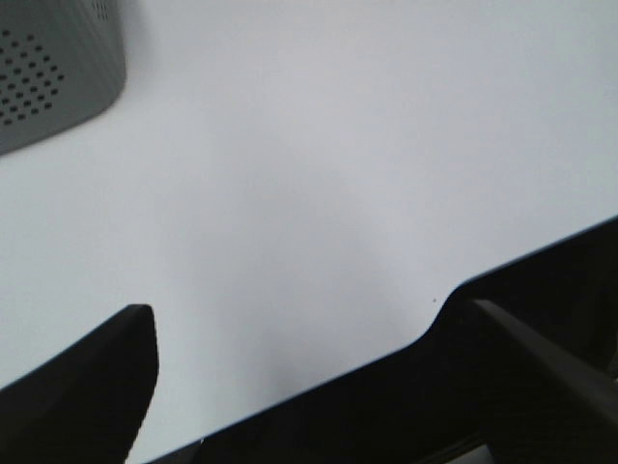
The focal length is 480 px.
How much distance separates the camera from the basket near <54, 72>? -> Close to 34 centimeters.
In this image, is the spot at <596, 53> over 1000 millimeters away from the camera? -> No
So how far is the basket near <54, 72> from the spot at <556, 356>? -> About 36 centimeters.
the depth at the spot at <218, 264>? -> Estimated at 35 centimeters.
